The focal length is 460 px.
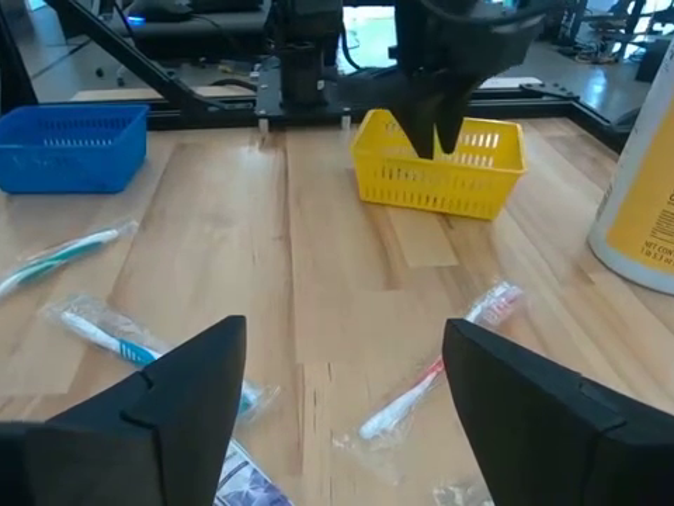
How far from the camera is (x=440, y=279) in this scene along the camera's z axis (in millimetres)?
358

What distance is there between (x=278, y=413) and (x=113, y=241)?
9.04 inches

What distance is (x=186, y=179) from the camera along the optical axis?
481 mm

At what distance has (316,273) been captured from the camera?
36.0 cm

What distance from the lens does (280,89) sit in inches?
23.73

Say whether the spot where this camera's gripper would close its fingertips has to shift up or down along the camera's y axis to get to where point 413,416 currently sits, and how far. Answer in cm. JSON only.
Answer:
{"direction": "down", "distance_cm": 7.3}

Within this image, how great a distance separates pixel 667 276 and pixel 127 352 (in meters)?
0.38

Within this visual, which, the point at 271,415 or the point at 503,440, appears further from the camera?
the point at 271,415

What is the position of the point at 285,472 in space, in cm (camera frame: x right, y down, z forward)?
(-2.6, 11.2, 23.1)

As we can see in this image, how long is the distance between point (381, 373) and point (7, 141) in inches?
18.06

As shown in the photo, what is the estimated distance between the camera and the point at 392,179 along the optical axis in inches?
16.43

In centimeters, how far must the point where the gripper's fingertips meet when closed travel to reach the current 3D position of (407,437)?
16.6

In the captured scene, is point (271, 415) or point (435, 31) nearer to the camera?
point (271, 415)

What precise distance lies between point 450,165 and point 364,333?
6.74 inches

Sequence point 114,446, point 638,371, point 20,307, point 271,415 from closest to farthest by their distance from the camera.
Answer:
point 114,446 < point 271,415 < point 638,371 < point 20,307

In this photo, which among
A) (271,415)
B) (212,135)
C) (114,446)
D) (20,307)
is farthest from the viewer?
(212,135)

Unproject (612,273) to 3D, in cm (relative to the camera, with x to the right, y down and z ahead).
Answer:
(21.7, 1.6, 37.0)

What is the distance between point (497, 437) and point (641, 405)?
0.081 ft

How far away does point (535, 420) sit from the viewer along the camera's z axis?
0.237 ft

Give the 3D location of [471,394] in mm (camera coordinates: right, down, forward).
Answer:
(27, 28, 93)

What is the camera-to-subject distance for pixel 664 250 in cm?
33.5

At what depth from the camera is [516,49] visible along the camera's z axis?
338 mm

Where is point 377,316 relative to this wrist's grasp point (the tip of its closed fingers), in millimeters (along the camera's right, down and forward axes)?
(23, 26, 214)

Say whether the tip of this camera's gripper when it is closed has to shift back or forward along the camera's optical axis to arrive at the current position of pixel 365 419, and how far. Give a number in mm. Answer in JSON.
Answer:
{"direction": "forward", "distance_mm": 149}

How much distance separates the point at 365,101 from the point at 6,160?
13.60 inches

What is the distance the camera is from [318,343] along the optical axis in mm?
301
